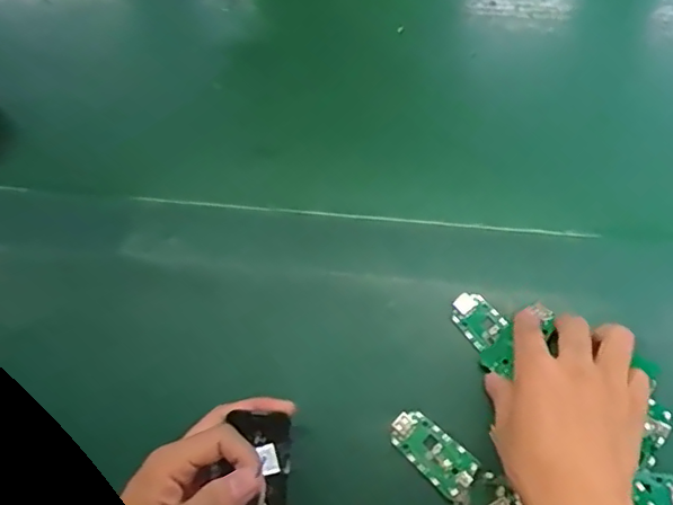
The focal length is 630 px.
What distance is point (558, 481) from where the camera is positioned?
1.110 feet

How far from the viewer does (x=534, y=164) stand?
3.594 ft

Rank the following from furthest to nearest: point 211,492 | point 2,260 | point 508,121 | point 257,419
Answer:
point 508,121, point 2,260, point 257,419, point 211,492

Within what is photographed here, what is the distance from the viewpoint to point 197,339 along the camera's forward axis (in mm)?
545

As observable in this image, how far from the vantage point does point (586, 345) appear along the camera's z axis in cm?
38.9

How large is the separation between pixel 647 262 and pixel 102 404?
1.518 feet

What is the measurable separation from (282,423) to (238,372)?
0.11 metres

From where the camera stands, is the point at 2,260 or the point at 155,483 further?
the point at 2,260

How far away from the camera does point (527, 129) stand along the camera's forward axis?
1.07 meters

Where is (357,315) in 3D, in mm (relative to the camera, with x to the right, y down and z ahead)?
(17, 49, 494)

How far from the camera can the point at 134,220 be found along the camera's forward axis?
563mm

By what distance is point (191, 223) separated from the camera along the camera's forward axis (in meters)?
0.56

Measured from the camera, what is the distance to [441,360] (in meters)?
0.46

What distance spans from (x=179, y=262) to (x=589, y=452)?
0.36m

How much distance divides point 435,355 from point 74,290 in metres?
0.31

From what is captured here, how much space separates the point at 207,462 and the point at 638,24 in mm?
792

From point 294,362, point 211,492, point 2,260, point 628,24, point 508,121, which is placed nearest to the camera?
point 211,492

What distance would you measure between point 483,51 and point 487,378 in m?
0.66

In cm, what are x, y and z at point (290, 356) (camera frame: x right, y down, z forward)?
(-3.6, 8.3, 51.1)

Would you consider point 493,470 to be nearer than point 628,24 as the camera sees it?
Yes

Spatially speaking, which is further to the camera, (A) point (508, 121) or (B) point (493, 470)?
(A) point (508, 121)

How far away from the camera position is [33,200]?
0.56 meters

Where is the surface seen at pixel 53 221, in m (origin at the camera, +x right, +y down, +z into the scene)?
(-0.240, -0.027, 0.562)
